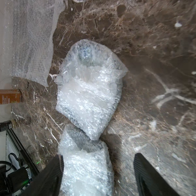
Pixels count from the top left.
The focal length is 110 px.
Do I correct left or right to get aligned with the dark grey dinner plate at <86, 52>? Left
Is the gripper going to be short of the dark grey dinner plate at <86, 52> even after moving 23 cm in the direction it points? No
